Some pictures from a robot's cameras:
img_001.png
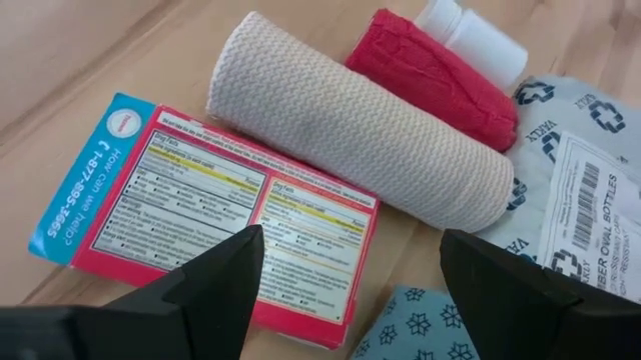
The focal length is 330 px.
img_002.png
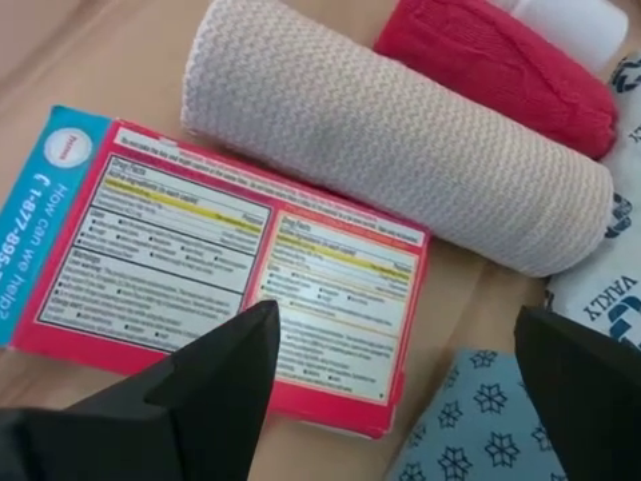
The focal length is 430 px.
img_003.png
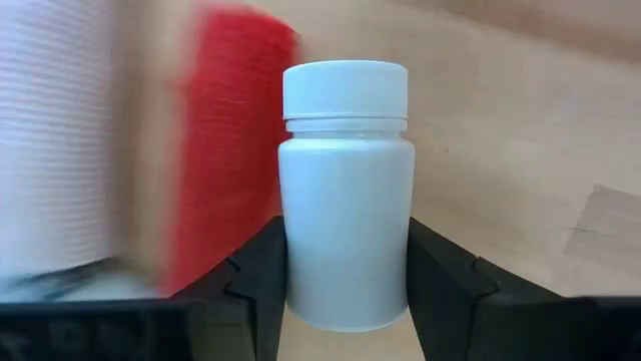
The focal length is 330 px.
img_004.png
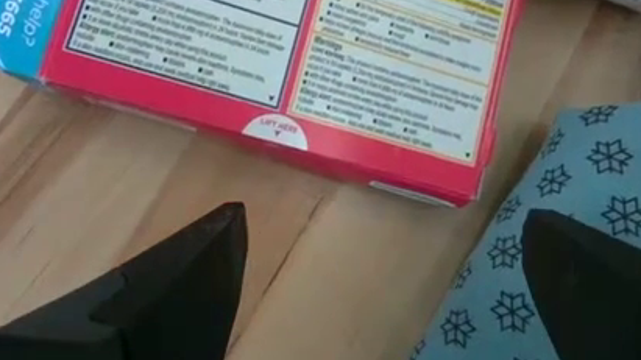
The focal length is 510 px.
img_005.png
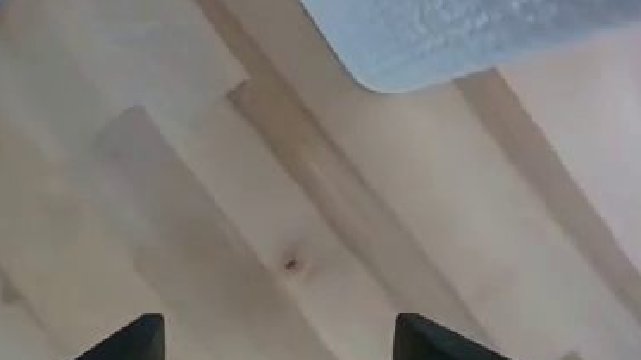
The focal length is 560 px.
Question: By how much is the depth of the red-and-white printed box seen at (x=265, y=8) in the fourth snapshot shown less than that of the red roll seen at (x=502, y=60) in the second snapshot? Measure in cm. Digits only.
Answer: 5.1

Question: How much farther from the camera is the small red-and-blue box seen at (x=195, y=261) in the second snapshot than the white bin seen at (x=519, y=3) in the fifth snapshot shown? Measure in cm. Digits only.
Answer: 3.0

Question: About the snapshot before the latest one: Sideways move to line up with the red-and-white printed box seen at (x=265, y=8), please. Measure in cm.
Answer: left by 3.0

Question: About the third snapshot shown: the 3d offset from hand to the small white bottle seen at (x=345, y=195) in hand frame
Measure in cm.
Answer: left by 0.4; up by 2.5; back by 2.3

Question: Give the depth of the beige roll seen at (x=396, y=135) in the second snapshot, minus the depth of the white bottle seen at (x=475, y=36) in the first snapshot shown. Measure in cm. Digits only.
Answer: -6.5

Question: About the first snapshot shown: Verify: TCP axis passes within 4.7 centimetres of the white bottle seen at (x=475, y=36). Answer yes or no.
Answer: no

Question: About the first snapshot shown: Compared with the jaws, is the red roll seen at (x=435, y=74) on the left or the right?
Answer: right

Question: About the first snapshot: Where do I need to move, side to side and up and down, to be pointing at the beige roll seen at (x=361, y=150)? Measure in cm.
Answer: right by 0.8; up by 1.7

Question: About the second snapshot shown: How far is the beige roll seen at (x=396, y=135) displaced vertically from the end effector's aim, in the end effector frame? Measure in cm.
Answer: up by 4.0

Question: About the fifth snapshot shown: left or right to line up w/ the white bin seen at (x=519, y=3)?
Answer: right

